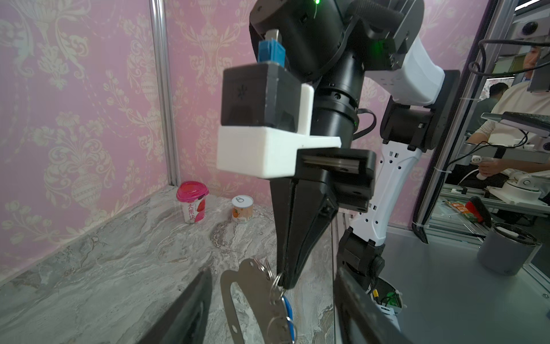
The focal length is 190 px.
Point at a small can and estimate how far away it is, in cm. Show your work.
Pixel: (243, 202)
Opposite edges: (242, 195), (242, 222)
Apparent span = 222 - 195 = 27 px
Real span ~ 8.8 cm
Distance from the camera = focal length * real span / apparent span = 190 * 8.8 / 27 = 61.9 cm
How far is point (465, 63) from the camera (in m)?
0.528
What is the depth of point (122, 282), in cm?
44.2
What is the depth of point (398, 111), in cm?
35.4
